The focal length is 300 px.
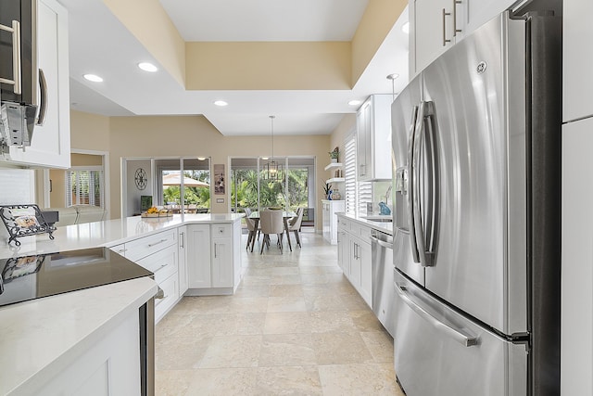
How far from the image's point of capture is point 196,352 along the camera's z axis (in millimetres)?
2156

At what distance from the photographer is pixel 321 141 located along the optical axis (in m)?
8.38

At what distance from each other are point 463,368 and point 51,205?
9.03 metres

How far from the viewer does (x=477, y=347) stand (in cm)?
104

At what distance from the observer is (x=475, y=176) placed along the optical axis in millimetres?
1039

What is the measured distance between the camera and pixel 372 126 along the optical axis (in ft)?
12.3

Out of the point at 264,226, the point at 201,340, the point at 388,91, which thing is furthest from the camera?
the point at 264,226

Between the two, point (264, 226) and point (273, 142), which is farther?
point (273, 142)

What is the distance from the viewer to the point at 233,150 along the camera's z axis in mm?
8078

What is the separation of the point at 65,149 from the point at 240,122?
16.4ft

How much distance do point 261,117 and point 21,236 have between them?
5.05m

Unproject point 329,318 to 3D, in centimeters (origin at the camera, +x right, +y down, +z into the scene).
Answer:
(30, 108, 272)

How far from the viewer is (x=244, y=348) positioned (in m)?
2.21

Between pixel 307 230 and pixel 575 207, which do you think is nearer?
pixel 575 207

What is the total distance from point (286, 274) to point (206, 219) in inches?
57.0

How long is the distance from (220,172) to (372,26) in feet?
19.9

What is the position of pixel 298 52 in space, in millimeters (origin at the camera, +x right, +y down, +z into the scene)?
(27, -1674, 3471)

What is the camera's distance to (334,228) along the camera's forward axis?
21.6 feet

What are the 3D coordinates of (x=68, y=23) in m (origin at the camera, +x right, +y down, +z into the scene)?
(-1.48, -1.13, 1.96)

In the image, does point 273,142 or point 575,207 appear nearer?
point 575,207

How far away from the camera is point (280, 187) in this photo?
27.7 feet

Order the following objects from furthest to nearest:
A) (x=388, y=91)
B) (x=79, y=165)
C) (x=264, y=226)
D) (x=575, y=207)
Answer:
(x=79, y=165) → (x=264, y=226) → (x=388, y=91) → (x=575, y=207)

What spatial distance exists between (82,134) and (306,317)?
23.8ft
